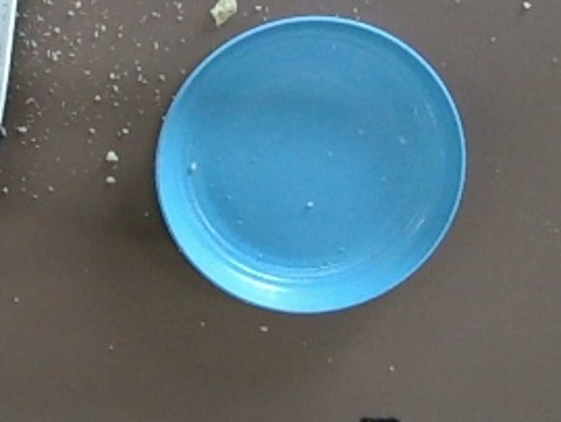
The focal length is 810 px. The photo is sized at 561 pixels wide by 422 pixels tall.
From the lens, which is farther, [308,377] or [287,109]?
[308,377]

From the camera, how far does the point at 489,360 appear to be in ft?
1.999

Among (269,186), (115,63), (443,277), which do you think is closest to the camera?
(115,63)

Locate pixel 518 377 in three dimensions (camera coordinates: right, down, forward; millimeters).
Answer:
(168, 117, 616)

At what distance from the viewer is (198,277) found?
0.563 metres

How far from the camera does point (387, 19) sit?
1.696ft

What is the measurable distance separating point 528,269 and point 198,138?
0.814 feet

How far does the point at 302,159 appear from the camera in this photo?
0.537 m

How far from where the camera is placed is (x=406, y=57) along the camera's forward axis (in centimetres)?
50.5

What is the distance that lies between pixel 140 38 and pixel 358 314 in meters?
0.246

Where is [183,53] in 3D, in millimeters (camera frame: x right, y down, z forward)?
(-62, -101, 509)

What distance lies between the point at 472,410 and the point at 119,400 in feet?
0.841

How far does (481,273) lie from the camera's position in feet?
1.920

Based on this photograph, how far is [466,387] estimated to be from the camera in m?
0.615

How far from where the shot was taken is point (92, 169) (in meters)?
0.528

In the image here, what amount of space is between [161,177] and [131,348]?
0.138 meters

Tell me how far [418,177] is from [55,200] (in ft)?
0.795

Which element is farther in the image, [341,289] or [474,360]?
[474,360]

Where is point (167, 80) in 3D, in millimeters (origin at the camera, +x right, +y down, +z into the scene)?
(-73, -85, 513)

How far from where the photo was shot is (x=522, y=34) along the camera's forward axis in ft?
1.741

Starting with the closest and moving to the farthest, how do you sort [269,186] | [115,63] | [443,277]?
[115,63] < [269,186] < [443,277]

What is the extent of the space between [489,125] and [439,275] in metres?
0.109

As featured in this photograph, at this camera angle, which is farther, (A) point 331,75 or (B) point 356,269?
(B) point 356,269
